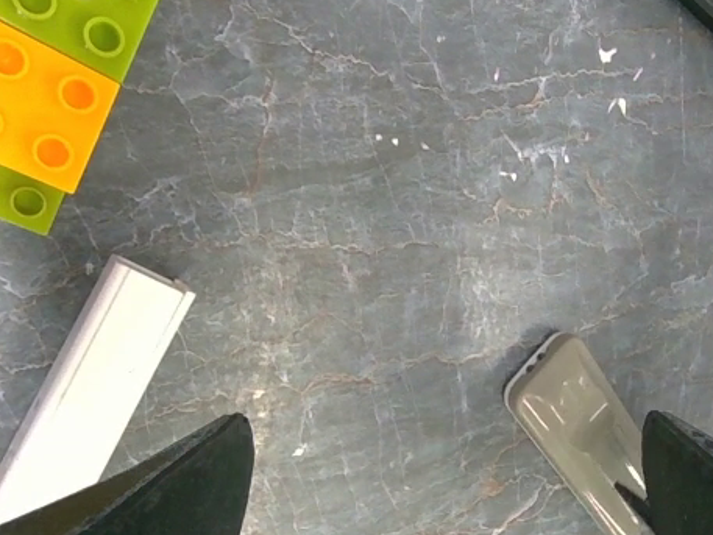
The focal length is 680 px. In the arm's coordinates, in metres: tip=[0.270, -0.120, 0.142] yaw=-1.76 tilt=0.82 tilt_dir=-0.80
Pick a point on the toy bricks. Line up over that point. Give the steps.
Toy bricks: at (31, 99)
Going straight down, the gripper lands at: (266, 322)
Gap right in the picture: about -0.069 m
Gap up in the picture: about 0.073 m
Picture right, in the arm's axes = (cos(yaw), sin(yaw)) = (cos(-1.76), sin(-1.76)) = (-0.188, -0.982)
Picture up, in the arm's axes = (-sin(yaw), cos(yaw)) = (0.982, -0.188)
Move = gap right * picture right + gap up * picture up = -0.069 * (-0.188, -0.982) + 0.073 * (0.982, -0.188) = (0.085, 0.054) m
New position = tip + move = (0.270, -0.120) + (0.085, 0.054) = (0.355, -0.066) m
Length of the move = sqrt(0.085^2 + 0.054^2) = 0.101 m
Lined up before moving (within 0.02 m)? 0.101 >= 0.02, so no
